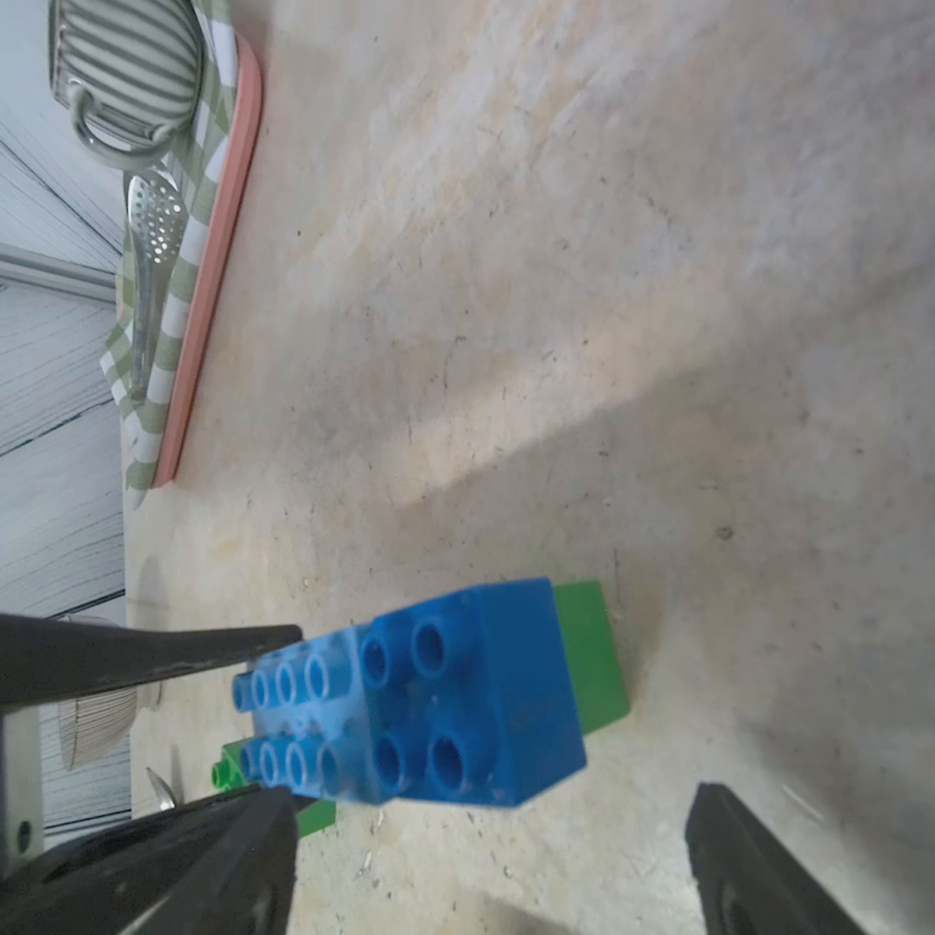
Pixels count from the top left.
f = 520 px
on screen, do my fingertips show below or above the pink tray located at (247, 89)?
below
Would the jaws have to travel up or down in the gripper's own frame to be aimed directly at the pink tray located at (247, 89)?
up
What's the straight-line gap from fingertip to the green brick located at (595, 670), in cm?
3.6
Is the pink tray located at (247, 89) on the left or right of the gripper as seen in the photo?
left
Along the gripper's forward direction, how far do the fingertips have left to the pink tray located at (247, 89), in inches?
11.1
